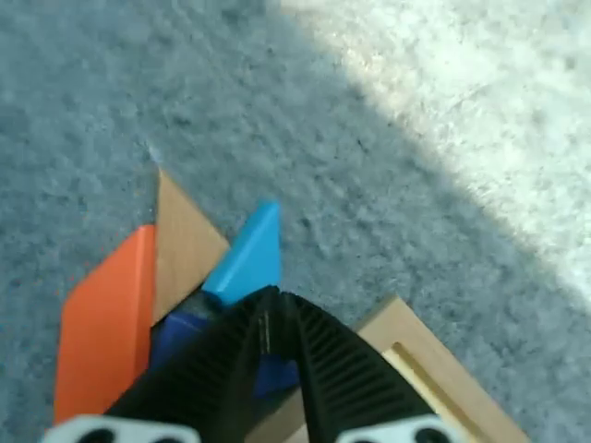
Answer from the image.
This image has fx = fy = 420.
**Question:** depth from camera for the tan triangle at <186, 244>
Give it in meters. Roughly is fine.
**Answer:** 0.13 m

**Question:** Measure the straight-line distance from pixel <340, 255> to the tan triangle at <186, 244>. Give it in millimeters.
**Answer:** 48 mm

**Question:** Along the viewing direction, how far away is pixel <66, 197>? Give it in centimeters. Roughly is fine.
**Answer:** 13 cm

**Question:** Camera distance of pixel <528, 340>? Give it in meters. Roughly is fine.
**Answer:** 0.14 m

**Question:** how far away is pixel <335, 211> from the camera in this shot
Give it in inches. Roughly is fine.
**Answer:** 5 in

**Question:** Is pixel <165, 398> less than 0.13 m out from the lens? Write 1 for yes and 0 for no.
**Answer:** 1

